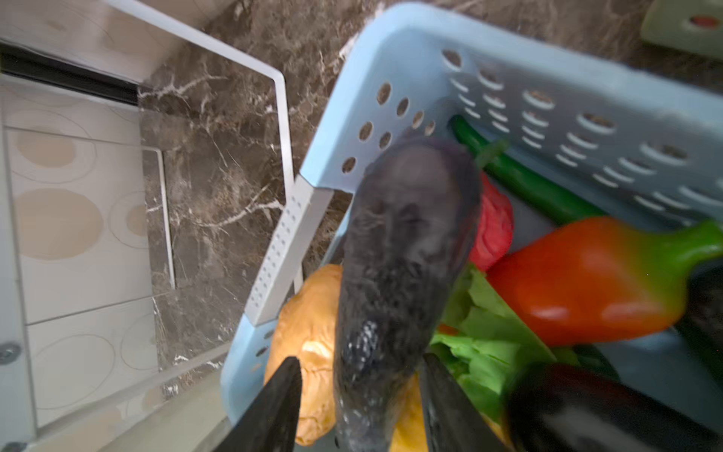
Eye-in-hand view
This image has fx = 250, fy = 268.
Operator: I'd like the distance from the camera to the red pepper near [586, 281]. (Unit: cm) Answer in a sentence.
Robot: It's about 8.4 cm away.
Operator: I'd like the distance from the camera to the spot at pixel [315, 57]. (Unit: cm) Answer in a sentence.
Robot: It's about 20.7 cm away.
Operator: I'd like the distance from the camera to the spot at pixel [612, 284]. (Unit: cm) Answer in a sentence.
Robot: It's about 8.1 cm away.
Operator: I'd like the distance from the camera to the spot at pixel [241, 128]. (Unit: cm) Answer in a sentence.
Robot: It's about 27.0 cm away.
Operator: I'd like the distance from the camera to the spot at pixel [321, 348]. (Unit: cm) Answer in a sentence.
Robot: It's about 11.6 cm away.
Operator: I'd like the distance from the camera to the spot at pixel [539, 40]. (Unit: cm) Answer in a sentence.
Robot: It's about 12.5 cm away.
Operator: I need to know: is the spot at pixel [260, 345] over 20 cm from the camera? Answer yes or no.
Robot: No.
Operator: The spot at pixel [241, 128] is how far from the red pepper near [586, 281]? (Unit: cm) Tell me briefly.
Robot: Close to 29.9 cm.
